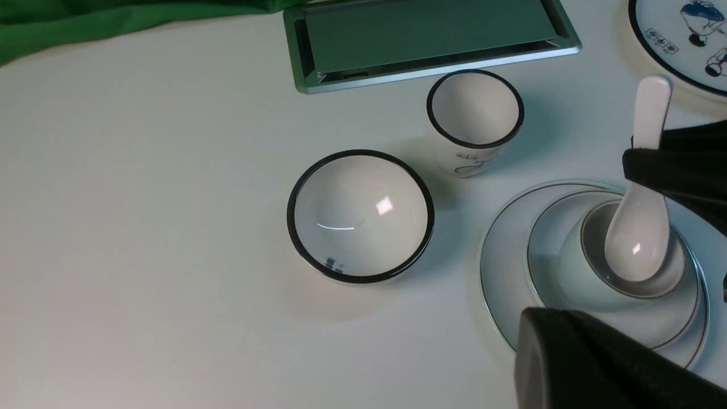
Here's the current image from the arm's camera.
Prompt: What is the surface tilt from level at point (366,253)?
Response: 1°

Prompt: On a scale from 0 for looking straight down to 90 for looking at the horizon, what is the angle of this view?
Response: 27°

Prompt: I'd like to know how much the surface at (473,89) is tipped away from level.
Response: 60°

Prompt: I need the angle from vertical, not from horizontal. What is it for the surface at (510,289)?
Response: 80°

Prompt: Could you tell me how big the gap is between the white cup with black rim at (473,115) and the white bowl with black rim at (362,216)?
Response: 1 inch

